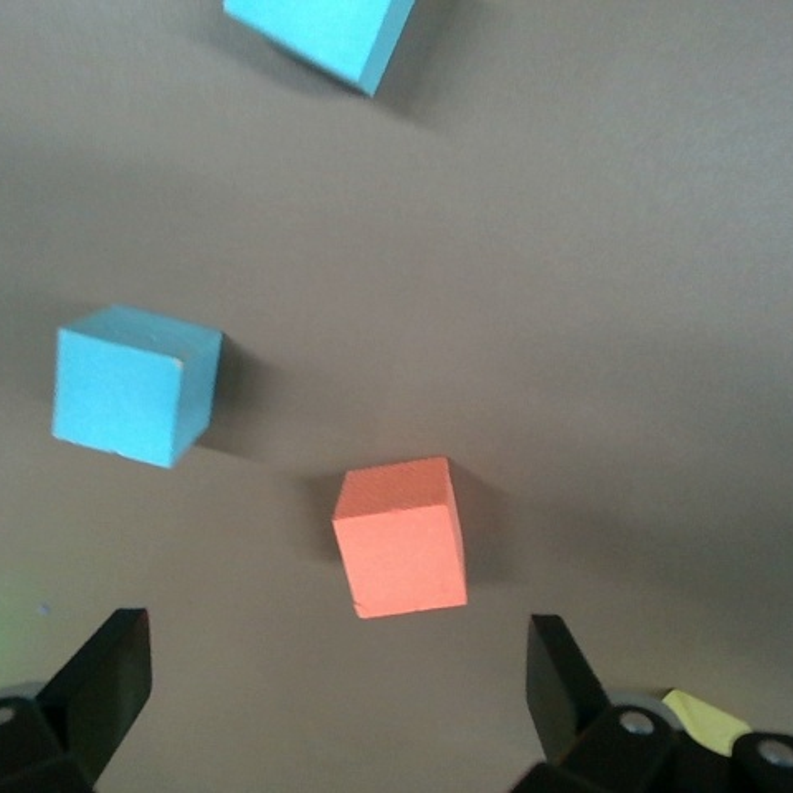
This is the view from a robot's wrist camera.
how far forward must the claw go to be level with the light blue block at pixel column 131, row 385
A. 24.5 cm
B. 9.3 cm
C. 5.7 cm
D. 15.1 cm
Answer: D.
Give the along-axis distance from the fingertip plane to the orange block at pixel column 403, row 536.
A. 16.1 cm
B. 9.5 cm
Answer: A.
Move the end effector until it points at the light blue block at pixel column 131, row 385 — how far in each direction, sideways and vertical?
A. left 11.0 cm, up 5.8 cm
B. right 11.0 cm, down 5.8 cm
C. left 11.0 cm, down 5.8 cm
D. right 11.0 cm, up 5.8 cm
Answer: A.
How far should the hand move laterally to line up with the orange block at pixel column 403, row 536?
A. left 2.2 cm
B. right 2.2 cm
Answer: B.
